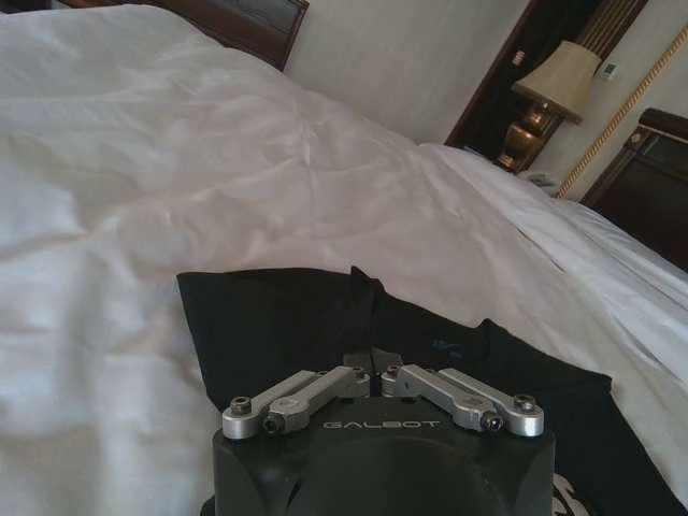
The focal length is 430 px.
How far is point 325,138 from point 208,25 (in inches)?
88.56

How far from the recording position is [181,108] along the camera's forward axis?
64.8 cm

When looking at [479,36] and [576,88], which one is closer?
[576,88]

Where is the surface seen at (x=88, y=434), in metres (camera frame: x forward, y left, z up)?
(0.207, 0.127, -0.085)

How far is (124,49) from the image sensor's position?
77.0cm

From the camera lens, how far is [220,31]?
8.752ft

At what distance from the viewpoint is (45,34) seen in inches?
23.74

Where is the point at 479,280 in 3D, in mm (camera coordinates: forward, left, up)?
(669, -212, -26)

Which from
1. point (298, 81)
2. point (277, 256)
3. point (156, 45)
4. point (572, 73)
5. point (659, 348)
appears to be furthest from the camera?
point (298, 81)

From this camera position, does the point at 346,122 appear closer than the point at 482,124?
Yes

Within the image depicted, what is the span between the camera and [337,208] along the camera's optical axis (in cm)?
60.6

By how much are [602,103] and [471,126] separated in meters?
1.350

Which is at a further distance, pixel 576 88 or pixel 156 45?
pixel 576 88

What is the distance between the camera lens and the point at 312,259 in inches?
17.31

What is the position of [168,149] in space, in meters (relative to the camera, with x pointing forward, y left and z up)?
(0.503, 0.212, 0.136)

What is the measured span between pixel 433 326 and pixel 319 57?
325.2 cm

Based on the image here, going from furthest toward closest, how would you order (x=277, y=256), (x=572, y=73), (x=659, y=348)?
(x=572, y=73), (x=659, y=348), (x=277, y=256)

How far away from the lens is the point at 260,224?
17.91 inches

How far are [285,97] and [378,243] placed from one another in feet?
2.227

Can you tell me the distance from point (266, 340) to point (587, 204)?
89.68 inches

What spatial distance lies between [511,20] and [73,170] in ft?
12.542

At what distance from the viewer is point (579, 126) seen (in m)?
2.430

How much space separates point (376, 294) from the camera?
439 mm
